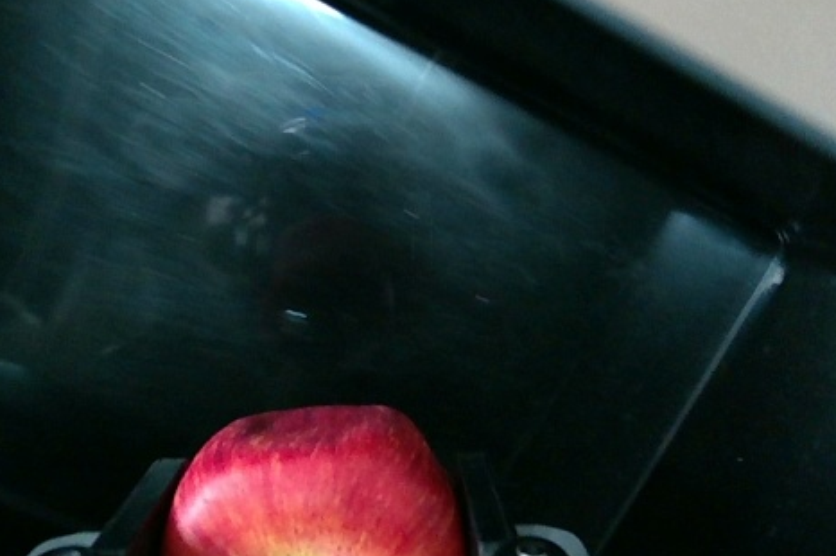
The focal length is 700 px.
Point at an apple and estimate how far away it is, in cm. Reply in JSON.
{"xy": [314, 533], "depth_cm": 12.4}
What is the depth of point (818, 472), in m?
0.214
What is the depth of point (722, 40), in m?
0.226
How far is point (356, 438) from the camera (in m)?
0.136
